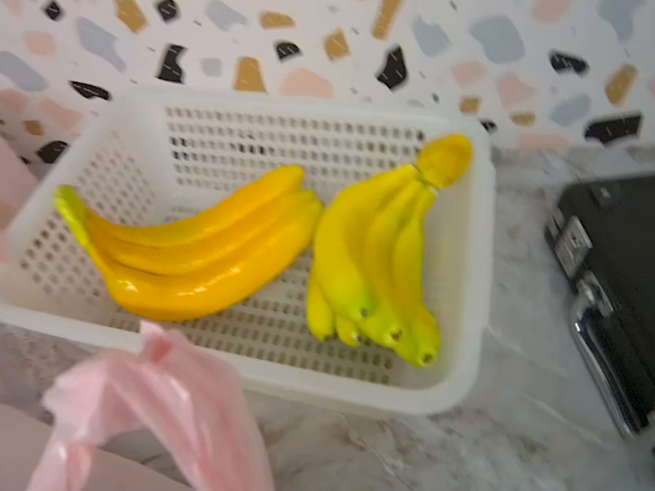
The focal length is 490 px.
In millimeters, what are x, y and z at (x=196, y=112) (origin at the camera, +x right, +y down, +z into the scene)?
(-131, -119, 485)

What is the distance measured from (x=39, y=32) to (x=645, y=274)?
22.82 inches

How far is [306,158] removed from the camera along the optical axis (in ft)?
1.606

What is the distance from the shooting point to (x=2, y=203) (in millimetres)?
439

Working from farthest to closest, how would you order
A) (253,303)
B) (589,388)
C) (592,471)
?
(253,303)
(589,388)
(592,471)

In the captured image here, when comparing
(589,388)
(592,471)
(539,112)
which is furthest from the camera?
(539,112)

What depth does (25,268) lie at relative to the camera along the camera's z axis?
14.12 inches

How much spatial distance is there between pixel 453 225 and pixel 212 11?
0.304 metres

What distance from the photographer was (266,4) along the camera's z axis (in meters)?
0.490

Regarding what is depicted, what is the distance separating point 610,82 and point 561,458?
372 millimetres

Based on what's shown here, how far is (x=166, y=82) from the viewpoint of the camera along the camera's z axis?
541mm

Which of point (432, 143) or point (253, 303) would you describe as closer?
point (432, 143)

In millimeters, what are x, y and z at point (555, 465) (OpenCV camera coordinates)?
(159, 146, 350)

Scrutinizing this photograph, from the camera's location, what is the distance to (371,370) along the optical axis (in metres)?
0.395

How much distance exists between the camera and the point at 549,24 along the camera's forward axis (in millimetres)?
510

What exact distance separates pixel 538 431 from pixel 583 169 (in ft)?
0.966

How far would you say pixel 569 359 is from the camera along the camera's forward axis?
405 millimetres

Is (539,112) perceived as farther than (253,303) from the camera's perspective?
Yes

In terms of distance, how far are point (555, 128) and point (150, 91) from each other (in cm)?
43.4

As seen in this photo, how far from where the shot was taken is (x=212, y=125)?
0.488 meters

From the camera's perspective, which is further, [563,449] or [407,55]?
[407,55]

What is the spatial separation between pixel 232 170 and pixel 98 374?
0.431m

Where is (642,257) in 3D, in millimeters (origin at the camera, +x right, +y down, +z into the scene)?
(230, 11, 390)
